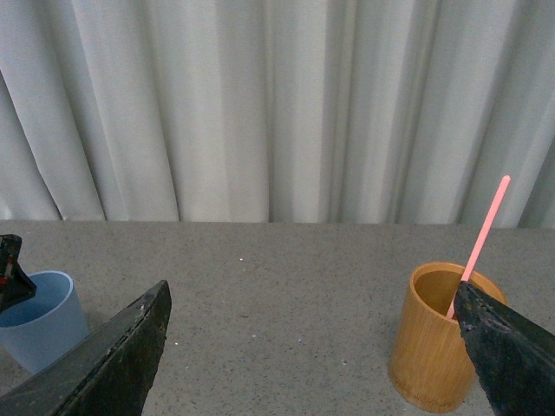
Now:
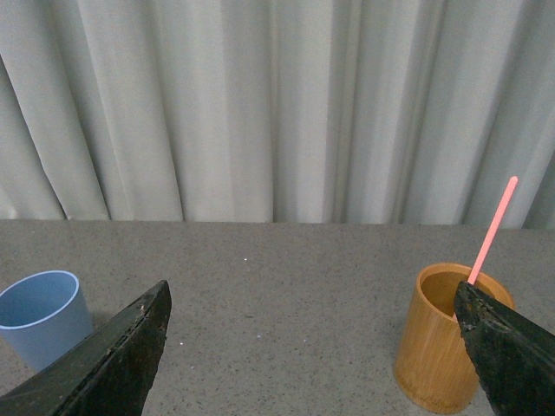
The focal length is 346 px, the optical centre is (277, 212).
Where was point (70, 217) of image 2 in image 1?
[66, 218]
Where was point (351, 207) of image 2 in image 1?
[347, 207]
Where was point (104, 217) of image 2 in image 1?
[100, 218]
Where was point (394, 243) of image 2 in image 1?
[389, 243]
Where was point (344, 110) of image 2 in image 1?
[339, 110]
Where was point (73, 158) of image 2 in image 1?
[68, 158]
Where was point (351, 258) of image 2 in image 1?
[347, 258]
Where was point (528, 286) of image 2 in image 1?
[522, 285]
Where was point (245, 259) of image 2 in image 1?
[241, 259]
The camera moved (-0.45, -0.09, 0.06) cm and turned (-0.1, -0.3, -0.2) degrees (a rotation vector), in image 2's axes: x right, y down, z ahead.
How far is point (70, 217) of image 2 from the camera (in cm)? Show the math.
Match in image 1: (66, 218)
Lens distortion: small
With the camera's turn undone = (66, 218) rotated by (0.1, 0.3, 0.2) degrees = (68, 217)
Disparity in x = 68 − 70 = -2 px, too small to triangulate
Depth ≈ 65.0 cm
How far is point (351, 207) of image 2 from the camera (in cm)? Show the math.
Match in image 1: (347, 207)
Lens distortion: small
With the camera's turn undone = (347, 207) rotated by (0.1, 0.3, 0.2) degrees = (349, 207)
Disparity in x = 349 − 351 = -2 px, too small to triangulate
Depth ≈ 66.6 cm
